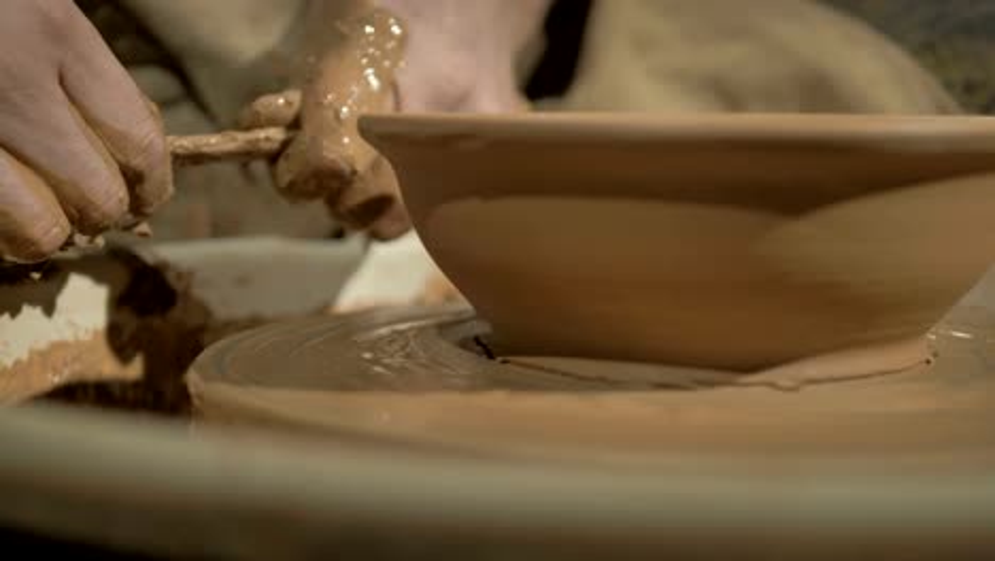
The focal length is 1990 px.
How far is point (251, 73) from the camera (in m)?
1.120
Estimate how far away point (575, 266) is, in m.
0.706
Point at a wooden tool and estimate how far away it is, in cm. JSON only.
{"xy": [228, 145], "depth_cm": 89.6}
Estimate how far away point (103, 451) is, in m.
0.531
